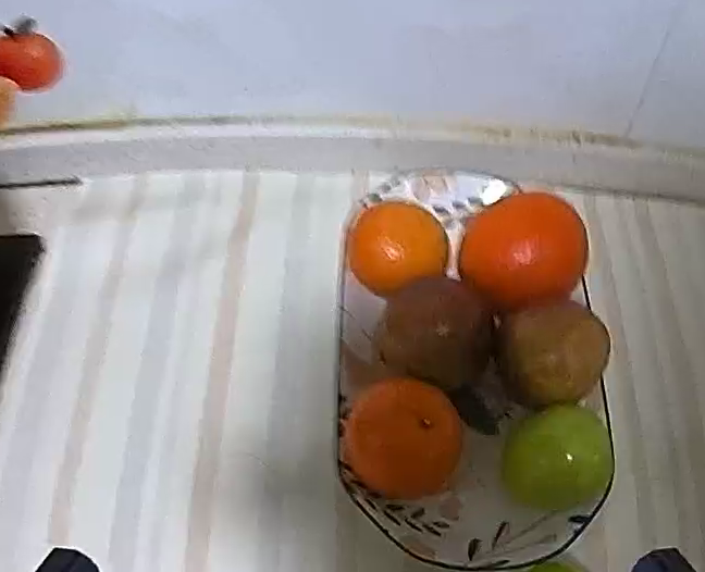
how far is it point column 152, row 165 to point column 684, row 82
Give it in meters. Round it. 0.40 meters
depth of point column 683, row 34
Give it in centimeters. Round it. 39 centimeters
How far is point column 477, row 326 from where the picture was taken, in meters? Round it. 0.35 meters
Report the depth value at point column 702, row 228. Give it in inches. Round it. 19 inches
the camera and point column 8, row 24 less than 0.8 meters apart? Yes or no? Yes
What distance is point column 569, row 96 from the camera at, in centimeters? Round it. 45 centimeters
